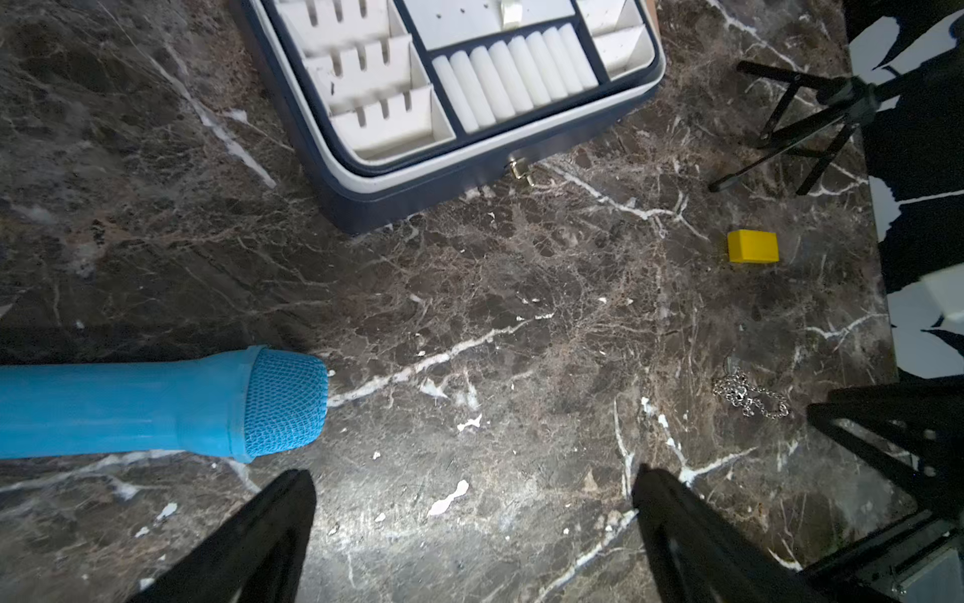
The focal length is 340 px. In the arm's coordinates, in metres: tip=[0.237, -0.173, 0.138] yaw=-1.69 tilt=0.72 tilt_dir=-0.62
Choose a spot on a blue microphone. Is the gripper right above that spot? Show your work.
Blue microphone: at (242, 405)
Spot straight below the gripper: (395, 408)
Offset right in the image ≈ -0.072 m
Offset up in the image ≈ 0.014 m
Image right, in the arm's axes = (cos(yaw), sin(yaw)) = (cos(-1.69), sin(-1.69)) = (-0.119, -0.993)
Image up, in the arm's axes = (-sin(yaw), cos(yaw)) = (0.993, -0.119)
Move = offset right × image right + offset up × image up = -0.072 × (-0.119, -0.993) + 0.014 × (0.993, -0.119) = (0.022, 0.070) m
Target = tip + move = (0.237, -0.173) + (0.022, 0.070) = (0.259, -0.103) m
Length of the move = √(0.022² + 0.070²) = 0.073 m
Lined up (within 0.02 m)? 0.073 ≥ 0.02, so no
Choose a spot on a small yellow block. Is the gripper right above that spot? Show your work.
Small yellow block: at (751, 243)
Spot straight below the gripper: (395, 408)
Offset right in the image ≈ 0.348 m
Offset up in the image ≈ 0.131 m
Image right, in the arm's axes = (cos(yaw), sin(yaw)) = (cos(-1.69), sin(-1.69)) = (-0.119, -0.993)
Image up, in the arm's axes = (-sin(yaw), cos(yaw)) = (0.993, -0.119)
Move = offset right × image right + offset up × image up = 0.348 × (-0.119, -0.993) + 0.131 × (0.993, -0.119) = (0.089, -0.361) m
Target = tip + move = (0.237, -0.173) + (0.089, -0.361) = (0.326, -0.534) m
Length of the move = √(0.089² + (-0.361)²) = 0.372 m
Lined up (within 0.02 m)? 0.372 ≥ 0.02, so no
